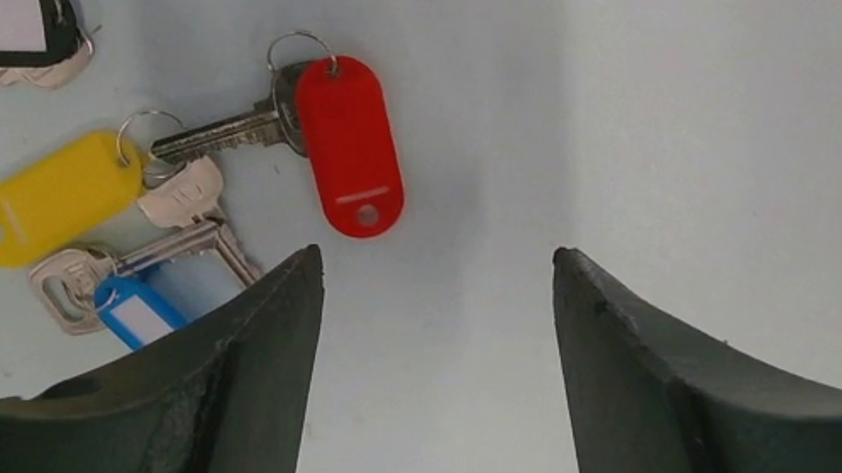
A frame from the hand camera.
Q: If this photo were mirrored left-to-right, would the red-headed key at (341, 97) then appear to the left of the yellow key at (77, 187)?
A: Yes.
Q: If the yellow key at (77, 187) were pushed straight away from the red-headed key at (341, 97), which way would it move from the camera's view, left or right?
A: Left.
